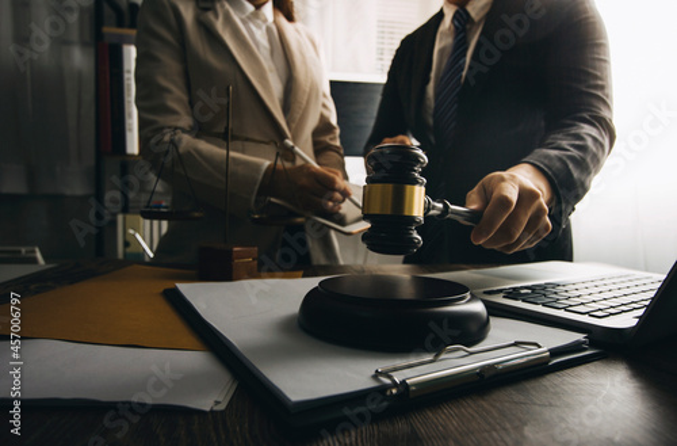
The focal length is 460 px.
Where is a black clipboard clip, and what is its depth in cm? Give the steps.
Position in the image: (463, 370)
Edge pixels: (378, 377), (549, 351)
Size in pixels = √((549 − 378)² + (377 − 351)²) = 173 px
Physical size ≈ 8.8 cm
Depth = focal length × physical size ÷ size in pixels = 460 × 8.8 ÷ 173 = 23.4 cm
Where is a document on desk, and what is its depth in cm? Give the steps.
Position in the image: (305, 355)
Edge pixels: (187, 319), (573, 343)
Size in pixels = √((573 − 187)² + (343 − 319)²) = 387 px
Physical size ≈ 22.9 cm
Depth = focal length × physical size ÷ size in pixels = 460 × 22.9 ÷ 387 = 27.2 cm
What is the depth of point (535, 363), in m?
0.259
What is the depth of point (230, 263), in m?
0.506
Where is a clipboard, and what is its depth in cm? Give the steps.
Position in the image: (375, 380)
Edge pixels: (168, 298), (603, 355)
Size in pixels = √((603 − 168)² + (355 − 298)²) = 439 px
Physical size ≈ 22.8 cm
Depth = focal length × physical size ÷ size in pixels = 460 × 22.8 ÷ 439 = 23.9 cm
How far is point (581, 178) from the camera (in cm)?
56.6
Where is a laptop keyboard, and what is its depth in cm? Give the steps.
Position in the image: (588, 294)
Edge pixels: (485, 293), (654, 293)
Size in pixels = 654 − 485 = 169 px
Physical size ≈ 14.3 cm
Depth = focal length × physical size ÷ size in pixels = 460 × 14.3 ÷ 169 = 38.9 cm
